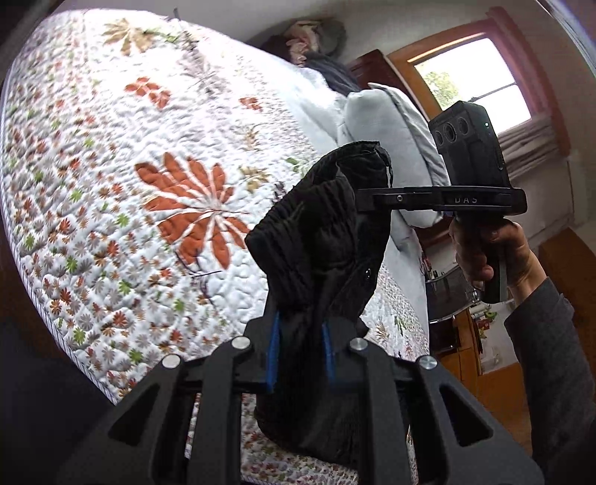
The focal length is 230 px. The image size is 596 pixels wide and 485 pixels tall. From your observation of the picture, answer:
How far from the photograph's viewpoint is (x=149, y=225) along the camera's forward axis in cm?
19.9

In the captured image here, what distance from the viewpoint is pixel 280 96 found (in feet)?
2.234

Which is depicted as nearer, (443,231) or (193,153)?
(193,153)

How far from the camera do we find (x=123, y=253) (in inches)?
6.53

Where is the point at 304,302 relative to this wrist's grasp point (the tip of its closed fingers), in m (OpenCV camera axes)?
(0.003, -0.006, -0.018)

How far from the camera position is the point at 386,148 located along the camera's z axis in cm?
87.3

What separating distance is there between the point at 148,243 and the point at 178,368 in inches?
6.97

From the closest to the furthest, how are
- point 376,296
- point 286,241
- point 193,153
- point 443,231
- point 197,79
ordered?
point 286,241, point 193,153, point 197,79, point 376,296, point 443,231

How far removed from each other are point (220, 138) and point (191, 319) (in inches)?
11.61

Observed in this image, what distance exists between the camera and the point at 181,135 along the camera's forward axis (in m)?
0.272

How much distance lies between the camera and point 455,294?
1.442 meters

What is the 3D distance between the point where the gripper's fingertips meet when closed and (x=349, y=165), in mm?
104

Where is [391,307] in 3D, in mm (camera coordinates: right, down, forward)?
(327, 225, 746)

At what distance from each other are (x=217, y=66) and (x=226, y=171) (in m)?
0.349

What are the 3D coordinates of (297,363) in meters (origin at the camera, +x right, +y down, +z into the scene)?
(-0.001, 0.062, 0.107)

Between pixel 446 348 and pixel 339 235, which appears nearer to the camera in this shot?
pixel 339 235

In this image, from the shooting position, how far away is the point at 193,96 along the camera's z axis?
31.4cm

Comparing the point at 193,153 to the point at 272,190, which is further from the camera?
the point at 272,190

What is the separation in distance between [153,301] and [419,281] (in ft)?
4.891

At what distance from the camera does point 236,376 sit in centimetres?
6.4

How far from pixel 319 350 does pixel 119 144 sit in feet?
0.927

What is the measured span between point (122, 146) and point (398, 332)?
2.819 feet

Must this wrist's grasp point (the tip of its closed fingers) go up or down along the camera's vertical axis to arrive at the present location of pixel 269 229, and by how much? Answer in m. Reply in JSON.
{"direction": "up", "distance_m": 0.042}

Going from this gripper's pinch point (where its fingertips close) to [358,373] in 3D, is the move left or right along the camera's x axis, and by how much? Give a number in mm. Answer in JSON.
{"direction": "right", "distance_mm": 20}

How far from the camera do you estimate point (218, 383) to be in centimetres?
5.6

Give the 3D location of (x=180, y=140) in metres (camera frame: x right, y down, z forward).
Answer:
(-0.168, -0.146, 0.268)

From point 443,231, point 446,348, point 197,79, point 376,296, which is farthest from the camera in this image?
point 443,231
